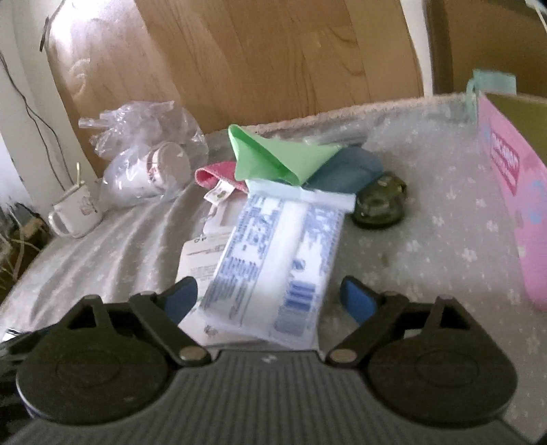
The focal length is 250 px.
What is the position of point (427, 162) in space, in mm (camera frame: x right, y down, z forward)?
(179, -65, 242)

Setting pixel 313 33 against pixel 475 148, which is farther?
pixel 313 33

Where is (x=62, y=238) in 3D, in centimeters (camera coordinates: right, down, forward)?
(-43.9, 3.9, 40.6)

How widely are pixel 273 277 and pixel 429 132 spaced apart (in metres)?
0.33

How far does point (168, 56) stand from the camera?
34.1 cm

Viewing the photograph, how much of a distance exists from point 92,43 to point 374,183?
1.859ft

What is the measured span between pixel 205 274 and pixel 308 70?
32.7cm

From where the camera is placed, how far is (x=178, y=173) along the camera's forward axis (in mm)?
362

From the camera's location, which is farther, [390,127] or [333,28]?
[390,127]

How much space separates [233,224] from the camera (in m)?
0.23

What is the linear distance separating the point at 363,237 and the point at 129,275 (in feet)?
0.72

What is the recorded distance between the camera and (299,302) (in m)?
0.12

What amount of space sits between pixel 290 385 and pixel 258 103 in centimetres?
40.6

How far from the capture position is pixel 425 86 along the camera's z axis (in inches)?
11.90

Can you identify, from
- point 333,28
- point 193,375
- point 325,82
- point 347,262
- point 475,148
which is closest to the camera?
point 193,375

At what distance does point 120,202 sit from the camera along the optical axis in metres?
0.40

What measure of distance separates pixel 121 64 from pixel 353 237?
0.49m

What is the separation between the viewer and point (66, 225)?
358 mm

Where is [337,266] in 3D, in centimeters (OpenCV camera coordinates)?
(4.6, 3.2, 16.5)

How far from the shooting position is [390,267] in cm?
14.9

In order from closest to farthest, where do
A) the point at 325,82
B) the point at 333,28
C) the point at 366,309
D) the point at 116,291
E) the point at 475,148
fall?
the point at 366,309
the point at 116,291
the point at 475,148
the point at 333,28
the point at 325,82

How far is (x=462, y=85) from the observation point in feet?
0.87

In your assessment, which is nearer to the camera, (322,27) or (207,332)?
(207,332)
